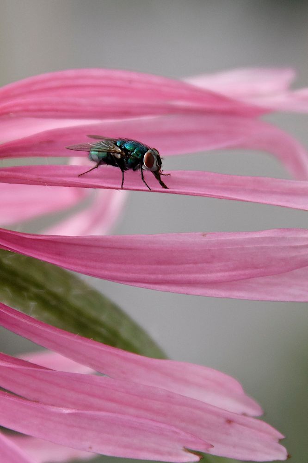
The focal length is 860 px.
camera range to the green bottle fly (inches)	3.5
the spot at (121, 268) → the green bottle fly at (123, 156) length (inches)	0.7
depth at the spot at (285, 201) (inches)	2.9
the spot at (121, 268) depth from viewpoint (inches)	3.0
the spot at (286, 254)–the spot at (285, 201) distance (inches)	0.2
